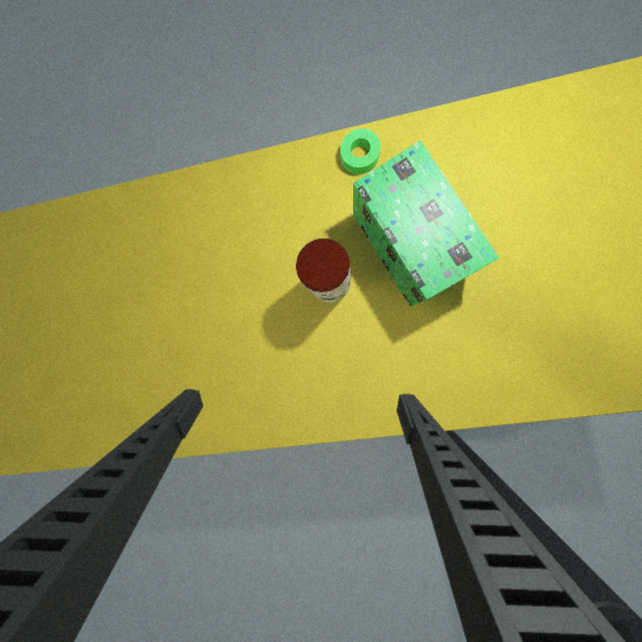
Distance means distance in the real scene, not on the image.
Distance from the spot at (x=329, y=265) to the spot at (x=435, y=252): 134 mm
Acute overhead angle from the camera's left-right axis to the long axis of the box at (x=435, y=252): 60 degrees
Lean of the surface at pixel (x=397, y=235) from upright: 90 degrees
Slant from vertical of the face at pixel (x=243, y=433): 90 degrees
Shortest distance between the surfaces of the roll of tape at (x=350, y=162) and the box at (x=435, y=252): 48 mm
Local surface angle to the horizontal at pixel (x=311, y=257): 0 degrees
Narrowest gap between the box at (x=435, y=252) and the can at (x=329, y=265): 56 mm
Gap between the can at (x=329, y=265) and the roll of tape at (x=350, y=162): 154 mm
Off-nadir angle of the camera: 7 degrees
